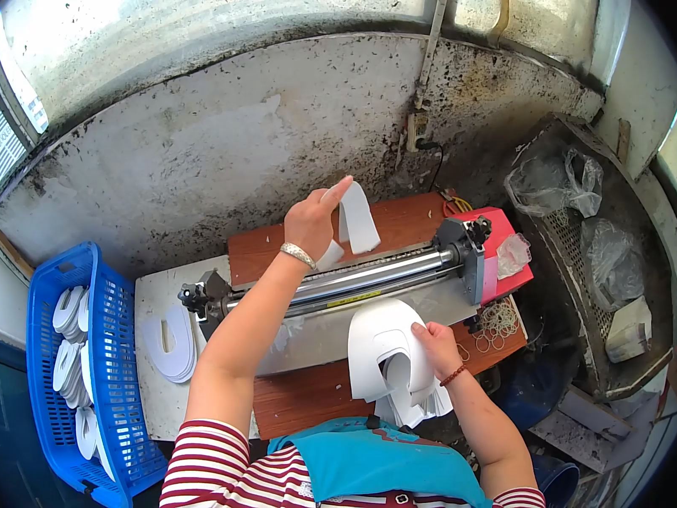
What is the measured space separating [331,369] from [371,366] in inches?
8.09

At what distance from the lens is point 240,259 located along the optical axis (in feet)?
2.417

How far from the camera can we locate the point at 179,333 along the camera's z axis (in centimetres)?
61.6

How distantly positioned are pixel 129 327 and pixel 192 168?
543 millimetres

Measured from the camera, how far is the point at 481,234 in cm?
42.0

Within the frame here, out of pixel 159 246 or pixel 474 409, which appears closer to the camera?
pixel 474 409

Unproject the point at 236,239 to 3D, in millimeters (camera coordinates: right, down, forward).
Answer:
(-323, -45, 779)

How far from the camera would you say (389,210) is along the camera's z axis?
2.721 feet

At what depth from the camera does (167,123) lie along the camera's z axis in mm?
458

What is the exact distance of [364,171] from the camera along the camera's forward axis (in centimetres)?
85.8

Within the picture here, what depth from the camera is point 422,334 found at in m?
0.418

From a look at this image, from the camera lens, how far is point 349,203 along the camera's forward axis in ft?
1.618

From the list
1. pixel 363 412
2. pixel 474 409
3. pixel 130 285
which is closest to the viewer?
pixel 474 409

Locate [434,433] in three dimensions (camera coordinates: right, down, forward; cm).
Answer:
(53.4, 96.7, 108.5)

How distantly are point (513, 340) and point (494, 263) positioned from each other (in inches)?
14.18

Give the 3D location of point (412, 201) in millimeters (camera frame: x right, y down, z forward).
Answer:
(253, -178, 853)

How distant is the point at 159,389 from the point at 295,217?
65.5 centimetres

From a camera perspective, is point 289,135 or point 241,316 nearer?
point 241,316

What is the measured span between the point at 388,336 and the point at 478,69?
787 millimetres

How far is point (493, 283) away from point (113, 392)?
1043mm

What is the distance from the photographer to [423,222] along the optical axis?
0.812m

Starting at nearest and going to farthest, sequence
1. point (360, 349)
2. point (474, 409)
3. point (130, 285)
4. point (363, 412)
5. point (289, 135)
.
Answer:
1. point (474, 409)
2. point (360, 349)
3. point (363, 412)
4. point (289, 135)
5. point (130, 285)

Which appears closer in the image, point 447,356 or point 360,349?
point 447,356
